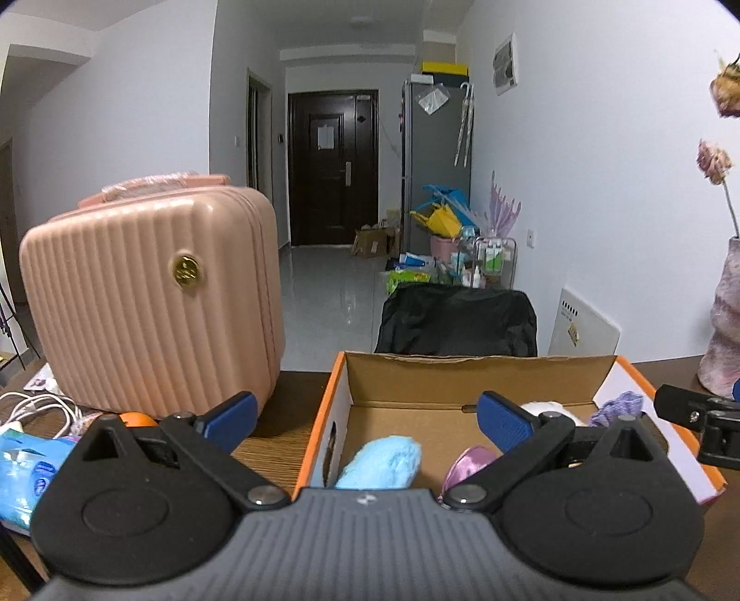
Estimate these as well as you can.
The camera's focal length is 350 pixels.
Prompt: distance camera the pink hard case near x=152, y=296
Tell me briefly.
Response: Maybe 25.3 centimetres.

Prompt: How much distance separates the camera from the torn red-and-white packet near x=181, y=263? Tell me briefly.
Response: I can't see the torn red-and-white packet here.

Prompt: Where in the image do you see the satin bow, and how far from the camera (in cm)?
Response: I don't see any satin bow in this image.

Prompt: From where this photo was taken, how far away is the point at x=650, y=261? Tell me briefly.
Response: 73.8 centimetres or so.

